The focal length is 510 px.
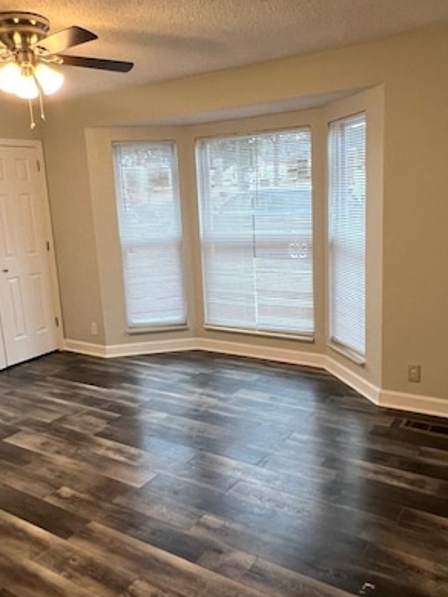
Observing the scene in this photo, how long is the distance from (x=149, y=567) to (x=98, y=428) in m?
1.45

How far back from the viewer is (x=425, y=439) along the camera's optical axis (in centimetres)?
310

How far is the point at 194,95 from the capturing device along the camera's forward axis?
160 inches

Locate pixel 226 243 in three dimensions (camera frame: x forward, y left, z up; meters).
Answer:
(4.80, -0.03, 0.53)

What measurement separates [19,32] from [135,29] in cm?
65

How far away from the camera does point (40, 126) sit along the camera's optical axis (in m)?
4.97

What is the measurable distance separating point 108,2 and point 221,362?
3109 mm

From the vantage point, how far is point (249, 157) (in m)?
4.50

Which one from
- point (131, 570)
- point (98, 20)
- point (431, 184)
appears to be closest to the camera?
point (131, 570)

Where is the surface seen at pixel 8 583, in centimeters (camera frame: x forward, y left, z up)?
(215, 90, -119)

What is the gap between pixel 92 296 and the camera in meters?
5.08

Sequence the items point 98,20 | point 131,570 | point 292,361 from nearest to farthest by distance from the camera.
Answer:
point 131,570, point 98,20, point 292,361

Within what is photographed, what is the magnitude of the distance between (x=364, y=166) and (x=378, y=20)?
1010 millimetres

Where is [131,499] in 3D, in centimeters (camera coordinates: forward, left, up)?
(268, 48, -105)

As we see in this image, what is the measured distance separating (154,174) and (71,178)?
2.66 feet

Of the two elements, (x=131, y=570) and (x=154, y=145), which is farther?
(x=154, y=145)

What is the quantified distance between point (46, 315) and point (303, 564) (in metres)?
3.91

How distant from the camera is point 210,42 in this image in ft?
10.2

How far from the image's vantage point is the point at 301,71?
3552 mm

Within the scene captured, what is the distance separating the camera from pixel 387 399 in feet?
11.7

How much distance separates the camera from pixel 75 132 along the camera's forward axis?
4.77 metres

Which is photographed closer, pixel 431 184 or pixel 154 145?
pixel 431 184
